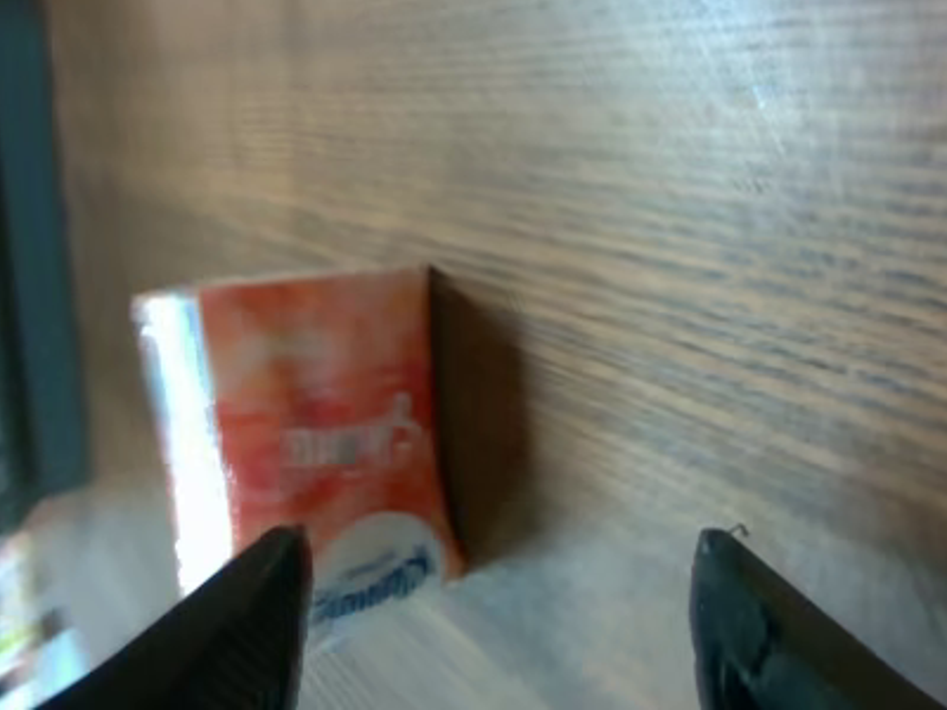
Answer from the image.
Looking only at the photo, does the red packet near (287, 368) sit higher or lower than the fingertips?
Higher.
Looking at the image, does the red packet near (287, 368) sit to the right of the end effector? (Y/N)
N.
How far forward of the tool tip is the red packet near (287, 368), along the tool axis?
Around 46 mm.
